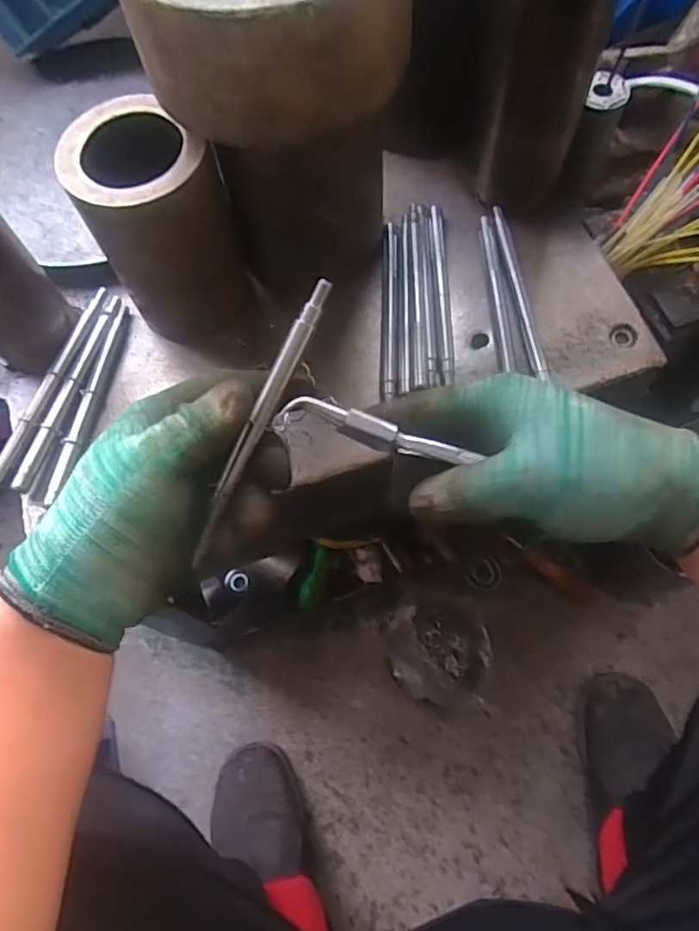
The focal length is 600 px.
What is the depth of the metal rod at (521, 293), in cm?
45.0
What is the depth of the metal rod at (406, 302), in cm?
45.0
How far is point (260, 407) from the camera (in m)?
0.304
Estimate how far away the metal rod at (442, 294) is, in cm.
45.4
